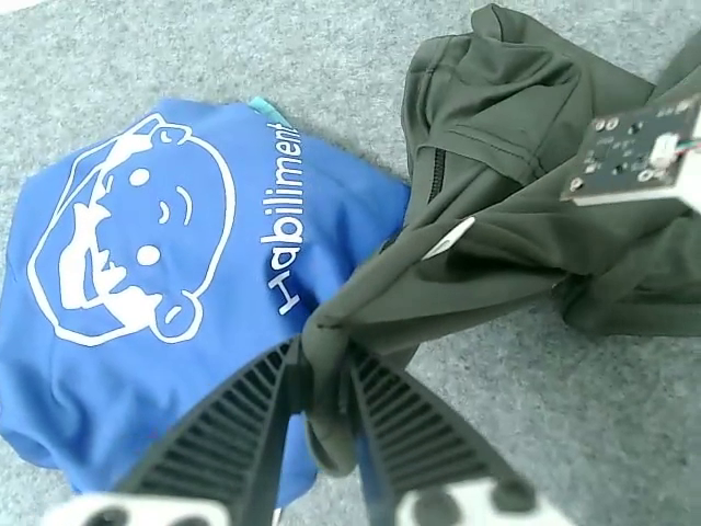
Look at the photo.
distance camera to the spot at (x=157, y=509) = 0.073 m.
distance camera to the blue shirt near (x=165, y=318) = 0.245 m.
distance camera to the spot at (x=634, y=429) = 0.239 m.
distance camera to the spot at (x=573, y=326) = 0.255 m.
distance camera to the spot at (x=23, y=98) = 0.397 m.
